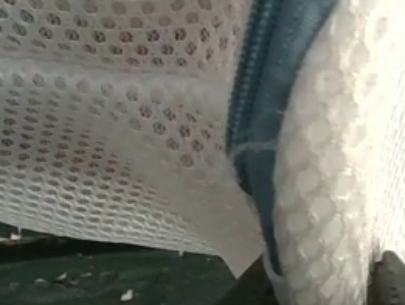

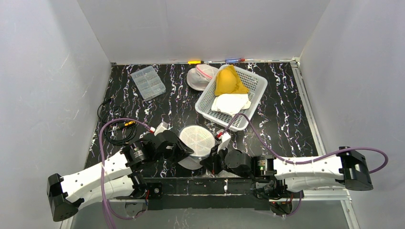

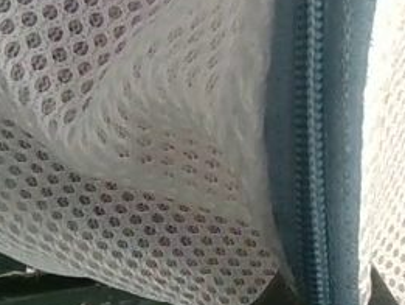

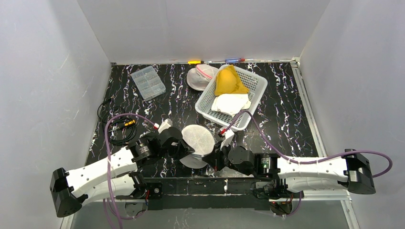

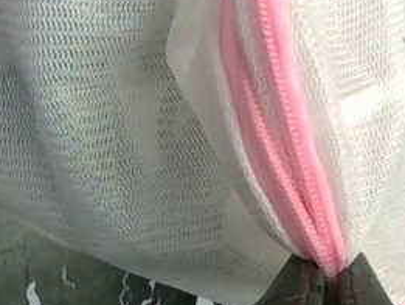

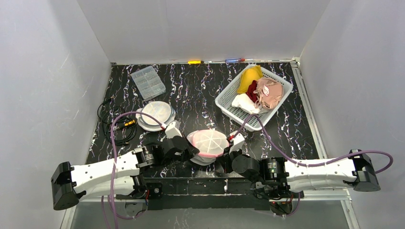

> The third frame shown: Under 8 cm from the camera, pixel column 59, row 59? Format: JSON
{"result": false}
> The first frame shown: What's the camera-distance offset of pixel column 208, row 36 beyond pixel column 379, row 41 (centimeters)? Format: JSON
{"result_cm": 4.9}
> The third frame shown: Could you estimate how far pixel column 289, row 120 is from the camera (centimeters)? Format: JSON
{"result_cm": 9.8}
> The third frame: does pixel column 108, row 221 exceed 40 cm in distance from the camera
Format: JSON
{"result": false}
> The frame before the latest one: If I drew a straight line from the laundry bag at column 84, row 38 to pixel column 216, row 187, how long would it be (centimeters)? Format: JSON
{"result_cm": 4.0}
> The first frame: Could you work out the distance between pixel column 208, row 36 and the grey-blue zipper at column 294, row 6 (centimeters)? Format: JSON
{"result_cm": 5.3}
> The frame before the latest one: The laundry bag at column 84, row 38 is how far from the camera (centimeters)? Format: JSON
{"result_cm": 14.5}
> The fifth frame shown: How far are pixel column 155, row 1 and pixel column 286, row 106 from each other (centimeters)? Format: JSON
{"result_cm": 4.2}
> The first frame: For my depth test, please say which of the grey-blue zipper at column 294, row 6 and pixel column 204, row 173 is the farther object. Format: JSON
{"result": "pixel column 204, row 173"}
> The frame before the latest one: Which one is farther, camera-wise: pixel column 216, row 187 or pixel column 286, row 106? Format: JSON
{"result": "pixel column 216, row 187"}
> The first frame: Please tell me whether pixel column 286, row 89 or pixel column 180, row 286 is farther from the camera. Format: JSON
{"result": "pixel column 180, row 286"}
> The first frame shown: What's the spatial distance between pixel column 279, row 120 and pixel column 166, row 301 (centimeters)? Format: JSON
{"result_cm": 23.9}
